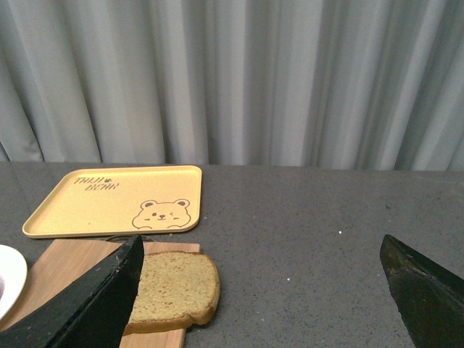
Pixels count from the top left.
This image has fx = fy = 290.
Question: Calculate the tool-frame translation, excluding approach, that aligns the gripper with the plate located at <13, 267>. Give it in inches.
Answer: 12.4 in left, 9.4 in down

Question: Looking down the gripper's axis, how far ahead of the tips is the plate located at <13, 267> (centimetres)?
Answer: around 20.5 cm

